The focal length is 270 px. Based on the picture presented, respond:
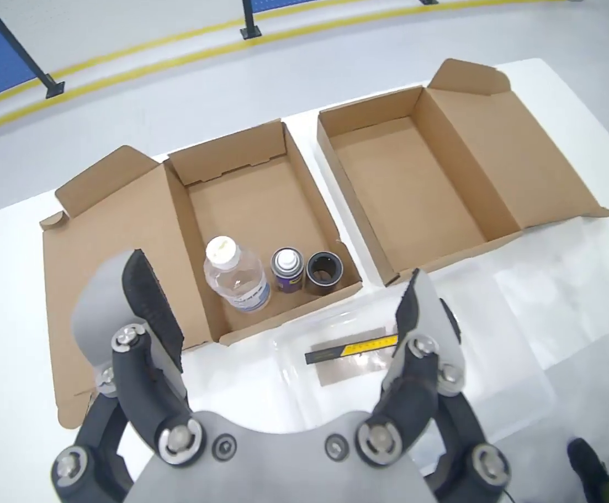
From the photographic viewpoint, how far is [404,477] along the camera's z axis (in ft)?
0.177

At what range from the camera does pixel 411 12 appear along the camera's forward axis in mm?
2022

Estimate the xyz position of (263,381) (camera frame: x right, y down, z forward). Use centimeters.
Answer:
(-6.1, 19.1, 37.9)

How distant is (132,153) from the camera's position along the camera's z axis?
15.85 inches

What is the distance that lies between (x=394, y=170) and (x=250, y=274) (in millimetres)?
365

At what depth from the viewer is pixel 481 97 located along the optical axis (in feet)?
1.831

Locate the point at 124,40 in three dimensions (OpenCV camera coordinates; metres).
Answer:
(-1.192, -1.412, 1.636)

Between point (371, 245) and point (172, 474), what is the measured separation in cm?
40.6

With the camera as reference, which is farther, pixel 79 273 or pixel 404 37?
pixel 404 37

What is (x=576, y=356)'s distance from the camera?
1088 millimetres

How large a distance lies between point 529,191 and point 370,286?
0.310m

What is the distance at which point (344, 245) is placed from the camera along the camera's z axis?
15.37 inches

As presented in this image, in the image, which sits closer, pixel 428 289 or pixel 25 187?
pixel 428 289

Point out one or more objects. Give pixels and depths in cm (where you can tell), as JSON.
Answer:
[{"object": "clear bottle", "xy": [237, 277]}, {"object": "small spray can", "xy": [287, 268], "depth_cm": 33.2}]

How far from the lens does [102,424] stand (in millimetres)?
71

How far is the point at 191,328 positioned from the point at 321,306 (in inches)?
7.03

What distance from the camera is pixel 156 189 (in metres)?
0.415
